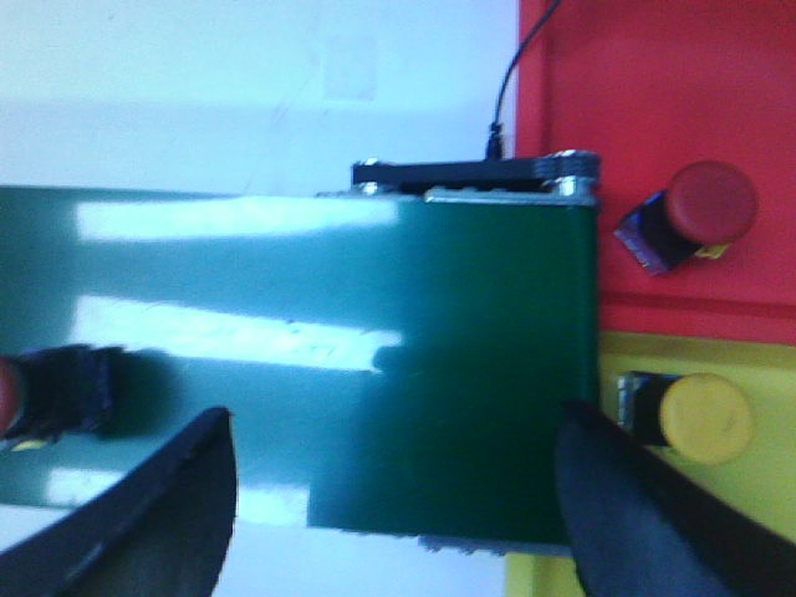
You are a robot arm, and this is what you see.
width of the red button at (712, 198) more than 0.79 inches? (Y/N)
Y

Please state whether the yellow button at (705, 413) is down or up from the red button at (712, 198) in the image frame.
Down

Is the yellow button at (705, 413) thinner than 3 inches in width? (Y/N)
Y

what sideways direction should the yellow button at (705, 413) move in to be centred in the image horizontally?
Left

